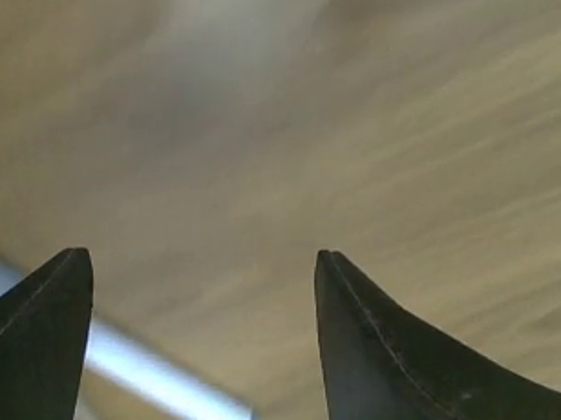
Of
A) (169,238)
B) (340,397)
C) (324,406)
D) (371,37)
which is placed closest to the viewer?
(340,397)

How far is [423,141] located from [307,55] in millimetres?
41

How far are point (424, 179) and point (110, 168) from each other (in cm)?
8.9

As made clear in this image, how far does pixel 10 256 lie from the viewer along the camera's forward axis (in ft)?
0.751

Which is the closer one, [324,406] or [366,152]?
[366,152]

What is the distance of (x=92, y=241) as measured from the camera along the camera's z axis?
22.4 cm

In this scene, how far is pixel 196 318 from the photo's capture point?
249 millimetres

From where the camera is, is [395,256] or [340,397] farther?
[395,256]

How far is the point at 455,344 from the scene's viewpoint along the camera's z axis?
0.096 m

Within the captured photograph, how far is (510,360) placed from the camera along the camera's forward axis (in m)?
0.262

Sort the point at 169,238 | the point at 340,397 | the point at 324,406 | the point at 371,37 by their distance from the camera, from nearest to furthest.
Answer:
1. the point at 340,397
2. the point at 371,37
3. the point at 169,238
4. the point at 324,406

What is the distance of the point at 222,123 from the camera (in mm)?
192

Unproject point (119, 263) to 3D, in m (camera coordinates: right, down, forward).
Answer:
(-0.052, 0.017, 0.230)

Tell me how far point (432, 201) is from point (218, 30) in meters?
0.081

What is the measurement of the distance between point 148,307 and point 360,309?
5.95 inches

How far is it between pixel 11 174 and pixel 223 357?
0.105 metres

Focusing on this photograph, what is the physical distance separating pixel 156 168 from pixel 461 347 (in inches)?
4.97

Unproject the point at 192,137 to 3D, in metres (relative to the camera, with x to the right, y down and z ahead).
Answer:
(-0.024, -0.020, 0.195)

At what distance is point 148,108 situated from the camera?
0.188 m

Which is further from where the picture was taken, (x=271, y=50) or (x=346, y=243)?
(x=346, y=243)

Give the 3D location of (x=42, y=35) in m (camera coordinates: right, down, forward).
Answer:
(-0.060, -0.044, 0.174)

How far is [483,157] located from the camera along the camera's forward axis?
0.199 m

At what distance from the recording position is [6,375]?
89mm
